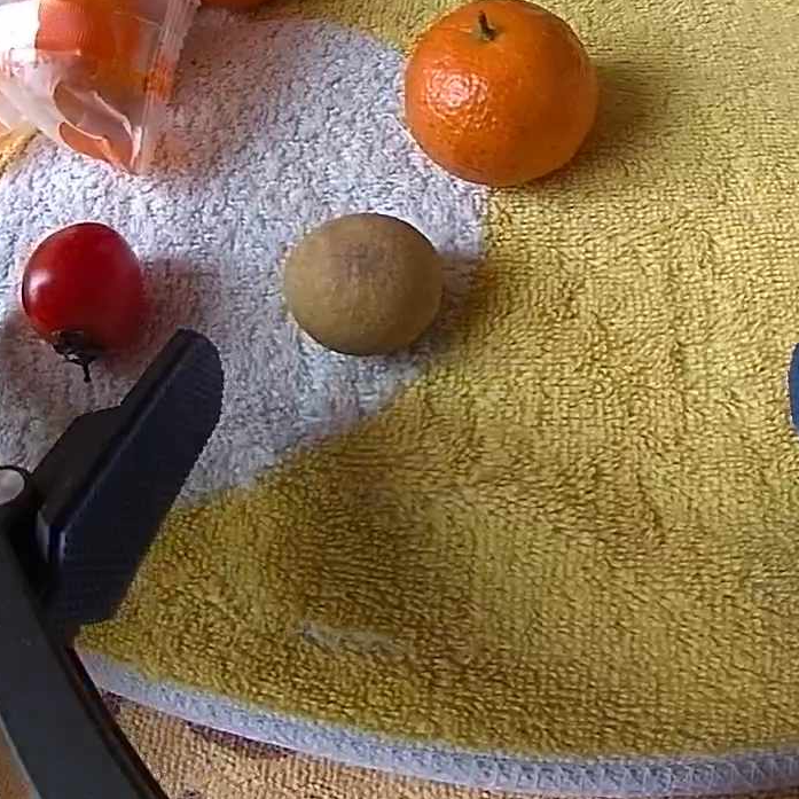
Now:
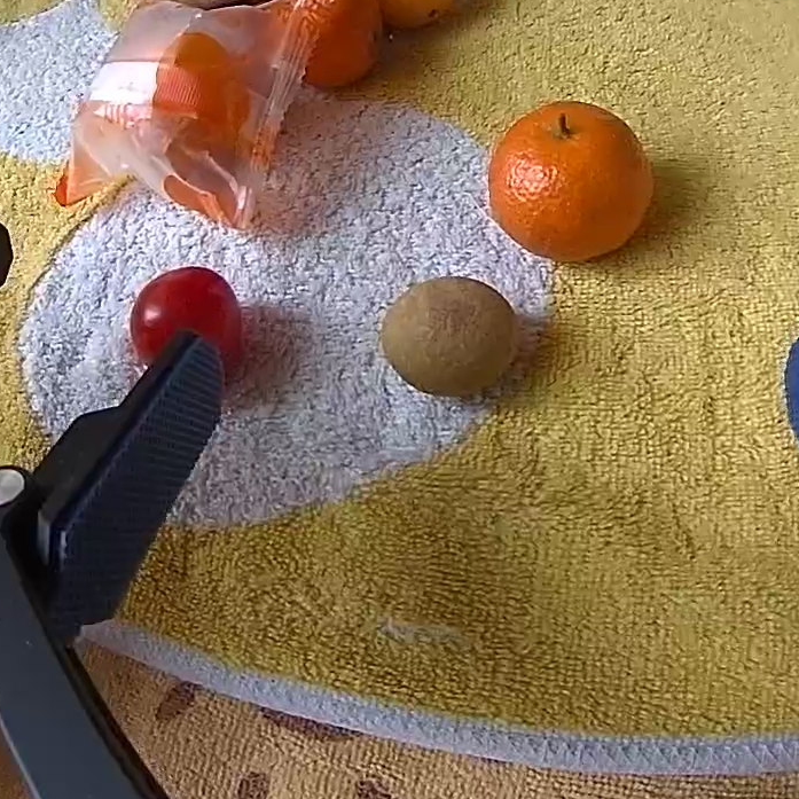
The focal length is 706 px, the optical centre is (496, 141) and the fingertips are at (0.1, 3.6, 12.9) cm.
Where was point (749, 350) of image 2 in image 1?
[722, 283]
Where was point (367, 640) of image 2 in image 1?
[289, 647]
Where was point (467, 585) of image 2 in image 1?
[395, 583]
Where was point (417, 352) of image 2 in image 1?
[320, 307]
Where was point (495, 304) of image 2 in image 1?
[410, 244]
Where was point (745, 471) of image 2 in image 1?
[723, 432]
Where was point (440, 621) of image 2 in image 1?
[367, 627]
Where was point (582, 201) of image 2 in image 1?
[510, 113]
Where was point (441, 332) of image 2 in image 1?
[346, 282]
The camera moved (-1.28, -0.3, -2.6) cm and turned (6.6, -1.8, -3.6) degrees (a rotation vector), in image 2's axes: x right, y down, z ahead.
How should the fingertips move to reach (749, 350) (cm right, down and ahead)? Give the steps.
In image 1: (722, 283)
Lens distortion: too large to triangulate
Depth ~ 15.2 cm
Right of the camera ~ 5.9 cm
Down from the camera ~ 4.9 cm
Offset = (right, down, depth) - fingertips = (5.9, 4.9, 15.2) - (0.1, 3.6, 12.9) = (5.8, 1.3, 2.3) cm
Would closing now pinch that exact spot? no
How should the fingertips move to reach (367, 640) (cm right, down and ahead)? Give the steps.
In image 1: (289, 647)
Lens distortion: noticeable, but triangulation still works here
Without the rotation = (289, 647) rotated by (-6.6, 1.8, 3.6) degrees = (258, 760)
Disparity in y = 760 - 640 = 120 px
Pixels from centre = 760 - 141 = 619 px
Depth = (focal length * move down - pixels from centre * move ahead) / disparity = (706 * (-0.3) - 619 * (-2.6)) / 120 = (-211.8 - (-1609.4)) / 120 = 1397.6 / 120 = 11.6 cm
Right of the camera ~ -2.7 cm
Down from the camera ~ 10.2 cm
Offset = (right, down, depth) - fingertips = (-2.7, 10.2, 11.6) - (0.1, 3.6, 12.9) = (-2.8, 6.6, -1.3) cm
Would closing now pinch that exact spot? no
